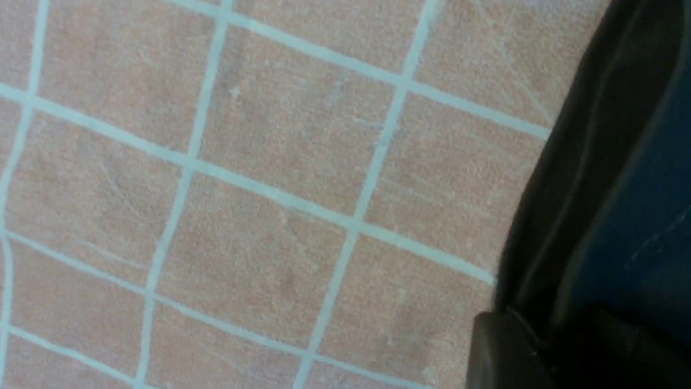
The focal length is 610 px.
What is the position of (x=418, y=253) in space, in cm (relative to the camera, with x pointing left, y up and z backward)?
(-1.9, -1.5, -16.2)

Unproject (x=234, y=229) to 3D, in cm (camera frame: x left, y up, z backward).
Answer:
(3.1, -1.0, -16.8)

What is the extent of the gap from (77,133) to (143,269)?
0.139 feet

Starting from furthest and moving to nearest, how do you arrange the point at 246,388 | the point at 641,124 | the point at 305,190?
1. the point at 246,388
2. the point at 305,190
3. the point at 641,124

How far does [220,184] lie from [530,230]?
81mm

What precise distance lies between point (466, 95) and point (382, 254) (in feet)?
0.15

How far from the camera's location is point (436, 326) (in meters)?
0.17

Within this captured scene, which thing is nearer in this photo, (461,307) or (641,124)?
(641,124)

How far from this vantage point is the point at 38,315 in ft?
0.61

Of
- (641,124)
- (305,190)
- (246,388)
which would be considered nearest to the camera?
(641,124)

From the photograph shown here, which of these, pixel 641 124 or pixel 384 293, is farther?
pixel 384 293

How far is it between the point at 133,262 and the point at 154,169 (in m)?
0.03

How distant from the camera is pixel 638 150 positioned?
0.467 feet

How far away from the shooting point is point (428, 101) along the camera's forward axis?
0.494 ft

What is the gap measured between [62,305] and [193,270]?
4.6cm

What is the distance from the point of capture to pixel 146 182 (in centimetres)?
16.7

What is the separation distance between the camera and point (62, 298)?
0.18 m

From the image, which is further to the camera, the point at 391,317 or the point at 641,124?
the point at 391,317

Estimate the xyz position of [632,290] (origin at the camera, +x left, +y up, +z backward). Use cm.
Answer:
(-6.8, -2.3, -14.9)

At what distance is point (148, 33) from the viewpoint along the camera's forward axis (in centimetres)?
15.5

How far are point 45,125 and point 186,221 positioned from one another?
0.05 metres

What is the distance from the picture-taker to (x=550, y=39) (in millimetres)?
143

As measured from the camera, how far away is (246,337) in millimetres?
177
